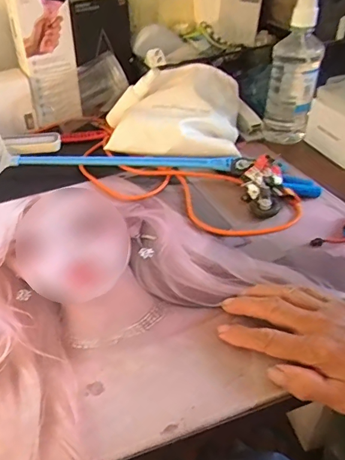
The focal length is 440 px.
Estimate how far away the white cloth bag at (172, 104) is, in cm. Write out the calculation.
Edge pixels: (111, 136), (238, 136)
Real span ~ 19.9 cm
Apparent span = 238 - 111 = 127 px
Depth = focal length * real span / apparent span = 440 * 19.9 / 127 = 68.9 cm
